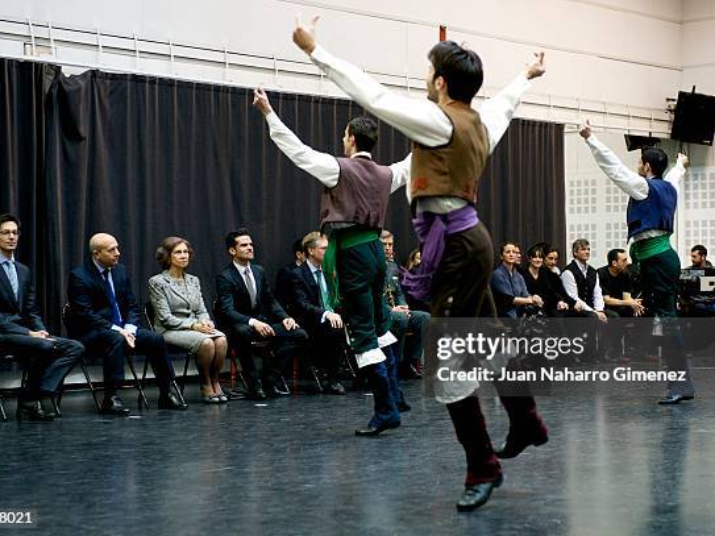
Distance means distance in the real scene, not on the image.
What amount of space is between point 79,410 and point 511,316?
3648mm

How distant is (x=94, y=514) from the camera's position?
12.2ft

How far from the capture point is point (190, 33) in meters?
8.51

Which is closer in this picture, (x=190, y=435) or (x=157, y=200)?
(x=190, y=435)

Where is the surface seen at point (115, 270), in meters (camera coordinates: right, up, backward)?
(-1.47, -0.02, -7.09)

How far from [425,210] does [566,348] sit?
6531 millimetres

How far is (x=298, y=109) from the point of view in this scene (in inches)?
355

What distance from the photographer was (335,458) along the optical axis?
190 inches

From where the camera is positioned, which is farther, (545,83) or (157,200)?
(545,83)

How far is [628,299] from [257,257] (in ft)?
11.8

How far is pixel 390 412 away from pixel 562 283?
4.57m

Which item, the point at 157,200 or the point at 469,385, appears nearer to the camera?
the point at 469,385

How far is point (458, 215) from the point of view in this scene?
378 cm

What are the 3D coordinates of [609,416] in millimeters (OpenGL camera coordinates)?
(1329, -786, -6202)

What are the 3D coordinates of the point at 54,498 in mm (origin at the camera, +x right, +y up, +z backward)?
(-1035, -787, -3997)

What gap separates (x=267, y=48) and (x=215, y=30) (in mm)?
493

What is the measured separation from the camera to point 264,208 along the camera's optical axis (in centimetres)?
877

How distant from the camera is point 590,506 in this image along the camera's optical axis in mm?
3752

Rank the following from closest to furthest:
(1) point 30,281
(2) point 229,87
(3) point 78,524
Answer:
(3) point 78,524
(1) point 30,281
(2) point 229,87

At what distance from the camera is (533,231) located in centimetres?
1099

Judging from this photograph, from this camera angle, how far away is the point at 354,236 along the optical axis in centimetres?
545

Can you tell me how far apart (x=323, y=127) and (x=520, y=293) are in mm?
2033

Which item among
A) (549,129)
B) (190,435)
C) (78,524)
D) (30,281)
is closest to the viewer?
(78,524)
